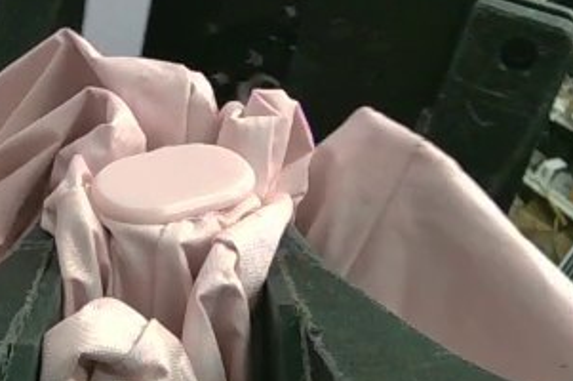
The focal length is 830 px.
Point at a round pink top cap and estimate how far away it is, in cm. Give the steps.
Location: (174, 187)
Opposite edges: (93, 203), (249, 164)
Apparent size = √((249 − 93)² + (203 − 164)²) = 161 px
Actual size ≈ 2.4 cm
Distance = focal length × actual size / apparent size = 830 × 2.4 / 161 = 12.4 cm
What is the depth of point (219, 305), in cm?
9.8
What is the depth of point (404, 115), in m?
0.196
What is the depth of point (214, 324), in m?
0.098
